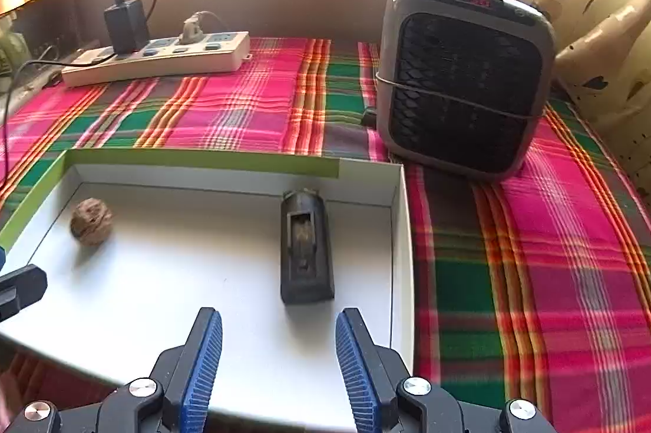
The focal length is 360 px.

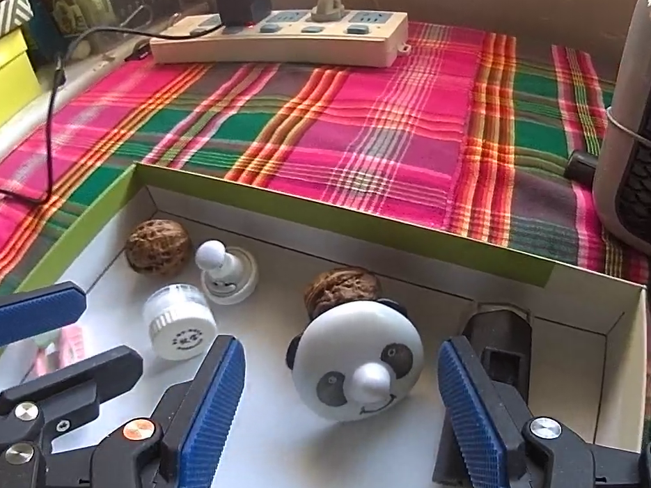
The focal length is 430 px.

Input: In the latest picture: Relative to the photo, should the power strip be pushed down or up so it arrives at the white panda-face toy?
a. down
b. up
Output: a. down
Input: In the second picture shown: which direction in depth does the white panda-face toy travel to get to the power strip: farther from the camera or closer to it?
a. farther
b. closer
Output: a. farther
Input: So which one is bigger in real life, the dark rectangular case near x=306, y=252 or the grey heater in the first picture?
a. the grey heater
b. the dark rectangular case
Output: a. the grey heater
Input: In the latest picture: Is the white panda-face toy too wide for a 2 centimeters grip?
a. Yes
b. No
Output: a. Yes
